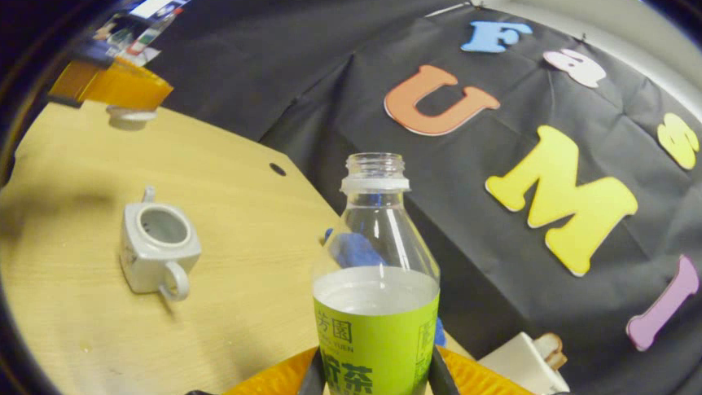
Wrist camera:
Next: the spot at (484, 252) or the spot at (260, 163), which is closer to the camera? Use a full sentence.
In this photo, of the spot at (484, 252) and the spot at (260, 163), the one closer to the camera is the spot at (484, 252).
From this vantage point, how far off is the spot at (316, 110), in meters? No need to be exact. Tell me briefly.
The camera depth at the spot at (316, 110) is 0.92 m.
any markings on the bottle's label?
dark Chinese characters
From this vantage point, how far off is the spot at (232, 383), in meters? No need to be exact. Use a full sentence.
The estimated depth of the spot at (232, 383) from the camera is 0.15 m.
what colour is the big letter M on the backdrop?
The letter M is yellow.
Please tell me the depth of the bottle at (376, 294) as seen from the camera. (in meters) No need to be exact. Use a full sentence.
Relative to the camera, the bottle at (376, 294) sits at a depth of 0.10 m.
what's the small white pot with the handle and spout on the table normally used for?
It's normally used for brewing or pouring tea.
